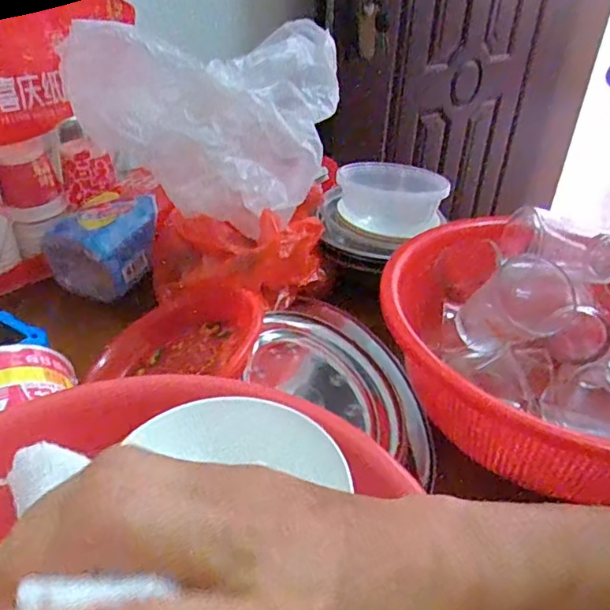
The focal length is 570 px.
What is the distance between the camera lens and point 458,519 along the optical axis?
0.206 metres

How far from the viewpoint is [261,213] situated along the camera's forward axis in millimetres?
508

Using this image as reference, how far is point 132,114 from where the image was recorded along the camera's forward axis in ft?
1.655

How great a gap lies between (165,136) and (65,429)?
0.923 ft

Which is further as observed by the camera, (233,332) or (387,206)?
(387,206)

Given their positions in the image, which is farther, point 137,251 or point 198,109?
point 137,251

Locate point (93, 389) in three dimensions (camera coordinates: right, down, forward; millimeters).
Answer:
(-129, 52, 350)

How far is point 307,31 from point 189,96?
8.21 inches

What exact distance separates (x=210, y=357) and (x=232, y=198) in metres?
0.169

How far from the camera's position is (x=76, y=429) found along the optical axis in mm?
339

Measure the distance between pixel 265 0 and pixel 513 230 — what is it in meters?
0.800

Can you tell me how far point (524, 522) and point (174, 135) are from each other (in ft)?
1.367

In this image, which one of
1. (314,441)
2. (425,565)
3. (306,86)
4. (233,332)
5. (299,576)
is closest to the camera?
(299,576)

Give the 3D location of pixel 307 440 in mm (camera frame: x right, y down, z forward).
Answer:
(1, 67, 285)

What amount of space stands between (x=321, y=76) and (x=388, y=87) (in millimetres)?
634

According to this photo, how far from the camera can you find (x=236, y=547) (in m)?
0.137

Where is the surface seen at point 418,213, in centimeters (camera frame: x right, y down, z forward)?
(12.1, -9.7, 61.0)

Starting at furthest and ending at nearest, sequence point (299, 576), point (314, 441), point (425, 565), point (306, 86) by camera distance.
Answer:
point (306, 86)
point (314, 441)
point (425, 565)
point (299, 576)

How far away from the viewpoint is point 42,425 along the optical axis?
1.096ft

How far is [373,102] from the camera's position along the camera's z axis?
3.866 ft

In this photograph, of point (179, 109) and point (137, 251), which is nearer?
point (179, 109)

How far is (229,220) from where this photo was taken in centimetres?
55.6

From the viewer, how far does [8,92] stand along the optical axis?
523 millimetres
